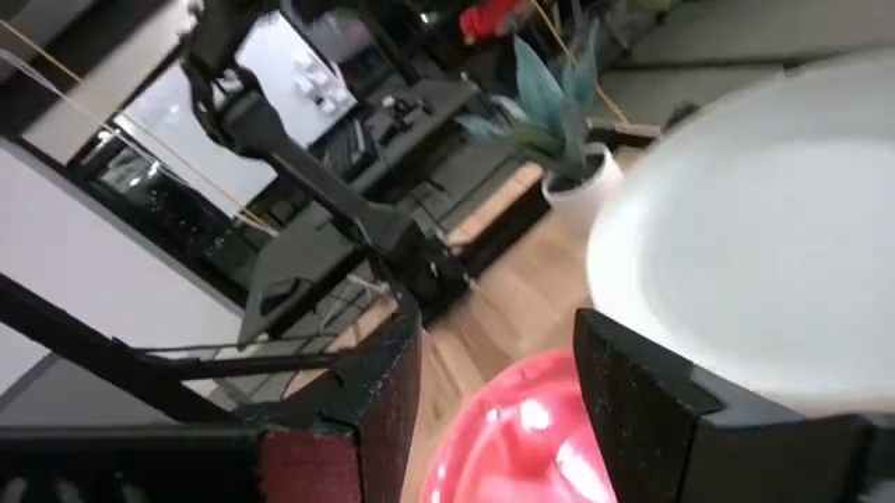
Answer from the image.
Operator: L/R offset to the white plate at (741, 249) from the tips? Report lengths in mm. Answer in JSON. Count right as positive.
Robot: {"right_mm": 156}
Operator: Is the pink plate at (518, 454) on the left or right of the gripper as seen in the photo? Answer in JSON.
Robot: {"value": "right"}
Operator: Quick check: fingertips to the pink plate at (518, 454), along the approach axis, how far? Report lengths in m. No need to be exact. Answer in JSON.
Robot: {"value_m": 0.11}
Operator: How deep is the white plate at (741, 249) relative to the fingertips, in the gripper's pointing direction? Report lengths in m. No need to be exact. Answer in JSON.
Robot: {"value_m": 0.15}
